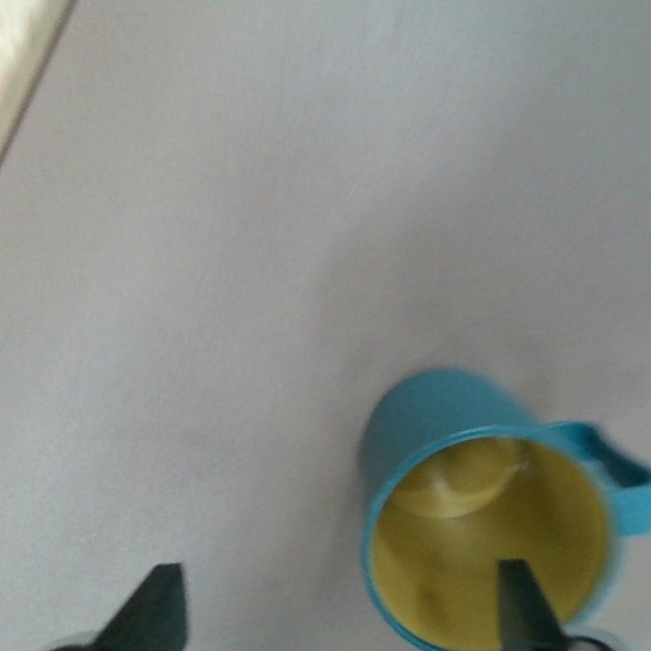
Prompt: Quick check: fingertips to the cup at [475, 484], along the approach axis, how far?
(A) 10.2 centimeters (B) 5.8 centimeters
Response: A

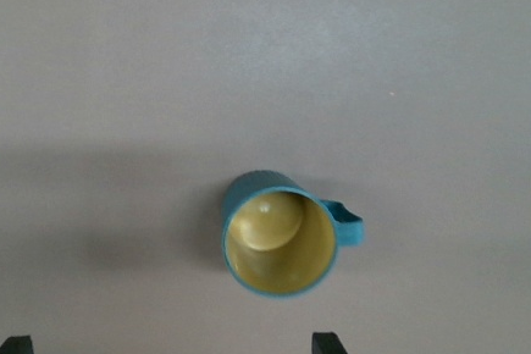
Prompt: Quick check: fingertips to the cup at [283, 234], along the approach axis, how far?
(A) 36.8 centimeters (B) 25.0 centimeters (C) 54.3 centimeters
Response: B

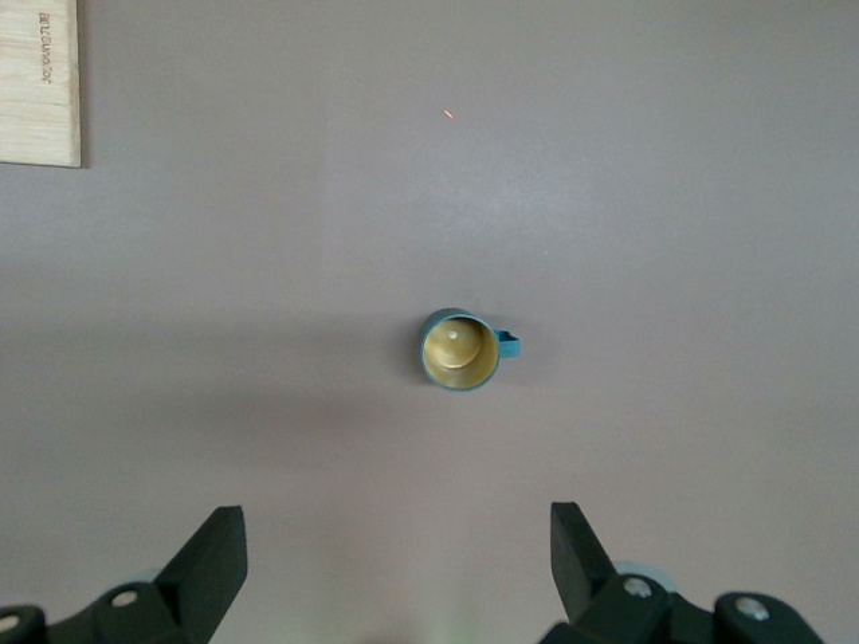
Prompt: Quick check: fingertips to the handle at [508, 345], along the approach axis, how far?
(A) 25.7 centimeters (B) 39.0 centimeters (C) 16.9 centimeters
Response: B

